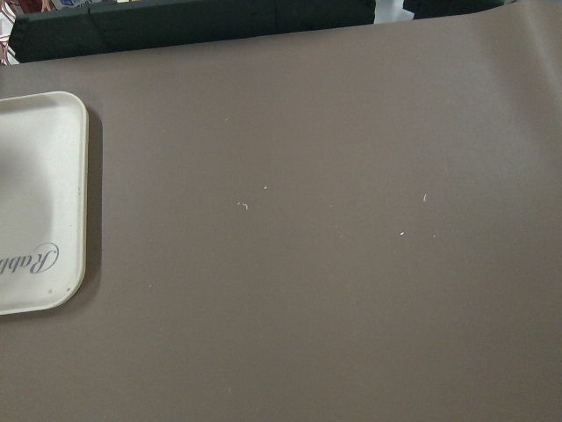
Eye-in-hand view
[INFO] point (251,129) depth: 15.5 inches.
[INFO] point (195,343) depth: 13.5 inches.
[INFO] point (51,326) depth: 14.0 inches.
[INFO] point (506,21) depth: 16.0 inches.
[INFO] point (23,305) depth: 14.2 inches.
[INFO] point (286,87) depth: 15.9 inches.
